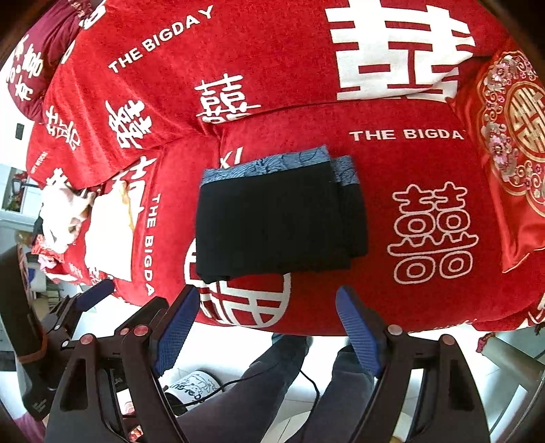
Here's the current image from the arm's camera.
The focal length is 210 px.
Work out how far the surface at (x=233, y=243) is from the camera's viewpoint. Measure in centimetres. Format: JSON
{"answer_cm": 34.4}
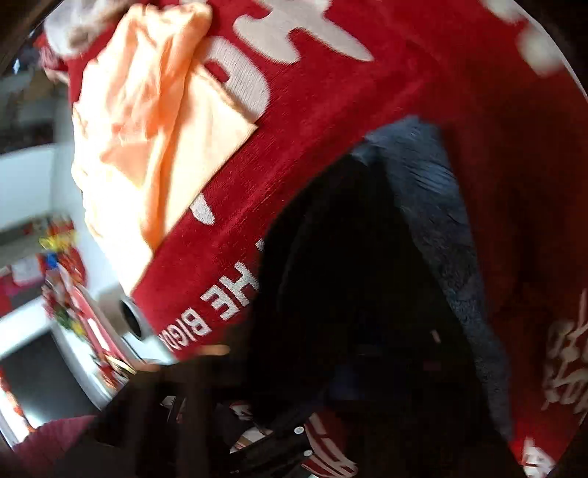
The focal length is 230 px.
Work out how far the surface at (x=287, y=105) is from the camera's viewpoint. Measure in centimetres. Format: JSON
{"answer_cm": 15.5}
